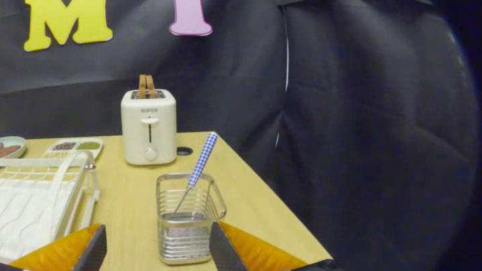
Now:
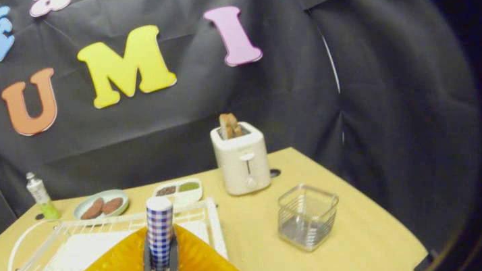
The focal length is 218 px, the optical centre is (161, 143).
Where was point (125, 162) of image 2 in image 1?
[35, 113]
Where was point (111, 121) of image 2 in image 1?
[36, 66]
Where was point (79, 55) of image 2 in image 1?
out of view
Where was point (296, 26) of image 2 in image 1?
[262, 15]
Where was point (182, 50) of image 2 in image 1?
[129, 10]
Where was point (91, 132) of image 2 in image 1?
[14, 74]
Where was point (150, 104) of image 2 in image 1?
[79, 56]
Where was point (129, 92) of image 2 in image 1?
[61, 40]
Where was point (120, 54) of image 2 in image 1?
[65, 3]
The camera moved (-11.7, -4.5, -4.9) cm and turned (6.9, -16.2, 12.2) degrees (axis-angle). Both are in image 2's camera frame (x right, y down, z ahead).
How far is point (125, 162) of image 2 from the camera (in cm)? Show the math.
Same point in image 1: (35, 113)
Lens distortion: too large to triangulate
Depth ≈ 88.6 cm
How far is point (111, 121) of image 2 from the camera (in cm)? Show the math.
Same point in image 1: (36, 66)
Lens distortion: too large to triangulate
Depth ≈ 85.6 cm
